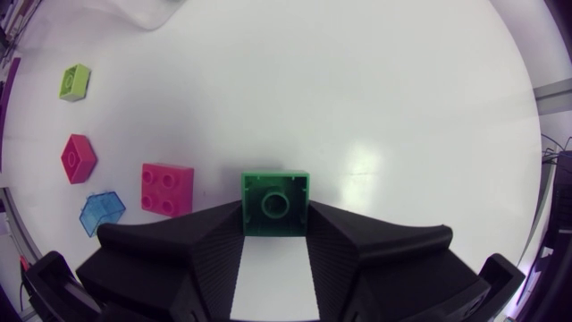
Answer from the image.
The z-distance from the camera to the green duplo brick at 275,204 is 0.097 meters.
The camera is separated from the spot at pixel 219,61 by 0.133 meters.
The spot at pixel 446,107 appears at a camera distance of 0.136 meters.
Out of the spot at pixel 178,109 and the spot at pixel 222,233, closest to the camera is the spot at pixel 222,233.
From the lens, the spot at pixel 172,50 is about 0.133 meters away.
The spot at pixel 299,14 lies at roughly 0.136 meters from the camera.
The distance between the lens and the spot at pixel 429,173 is 0.133 meters.
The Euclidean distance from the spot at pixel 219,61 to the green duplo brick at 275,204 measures 0.106 meters.
